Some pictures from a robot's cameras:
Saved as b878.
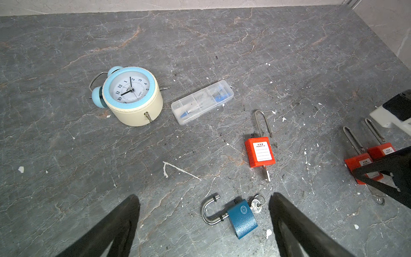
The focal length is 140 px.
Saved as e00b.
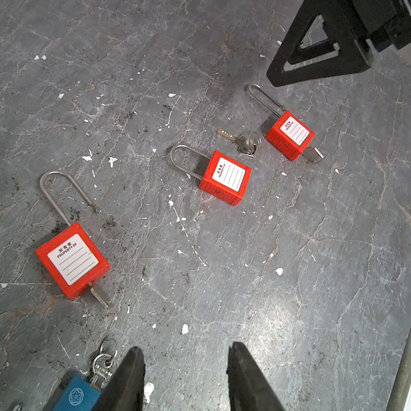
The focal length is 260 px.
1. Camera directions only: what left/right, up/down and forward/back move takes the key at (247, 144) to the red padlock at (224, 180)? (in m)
0.034 m to the left, 0.047 m down and 0.046 m back
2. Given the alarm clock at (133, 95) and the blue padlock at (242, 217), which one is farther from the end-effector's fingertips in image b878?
The alarm clock
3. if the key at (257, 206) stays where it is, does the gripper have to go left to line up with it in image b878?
No
